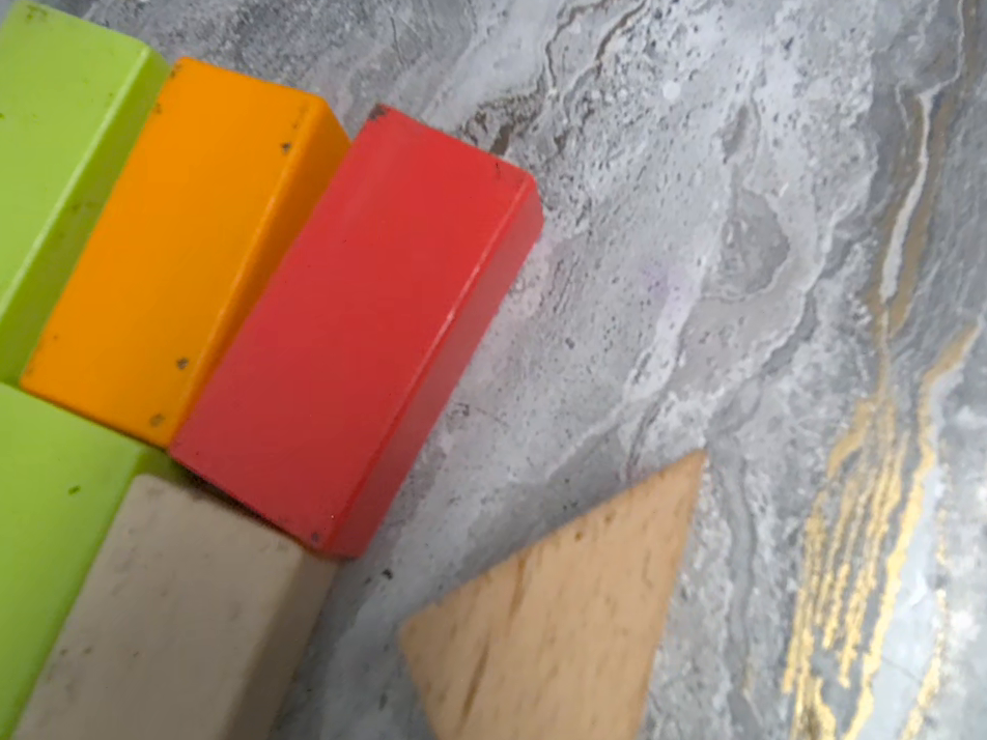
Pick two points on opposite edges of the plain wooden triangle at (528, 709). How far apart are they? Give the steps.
Actual size ~ 2.8 cm
Endpoints: (414, 680), (636, 737)
Apparent size = sqrt((636 - 414)**2 + (737 - 680)**2) = 229 px
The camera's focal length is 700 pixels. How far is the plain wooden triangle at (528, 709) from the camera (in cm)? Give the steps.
Depth = focal length * actual size / apparent size = 700 * 2.8 / 229 = 8.6 cm
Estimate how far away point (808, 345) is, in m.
0.108
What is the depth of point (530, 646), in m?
0.087
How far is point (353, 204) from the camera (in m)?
0.104
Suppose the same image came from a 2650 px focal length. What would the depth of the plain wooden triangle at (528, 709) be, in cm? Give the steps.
Depth = focal length * actual size / apparent size = 2650 * 2.8 / 229 = 32.4 cm
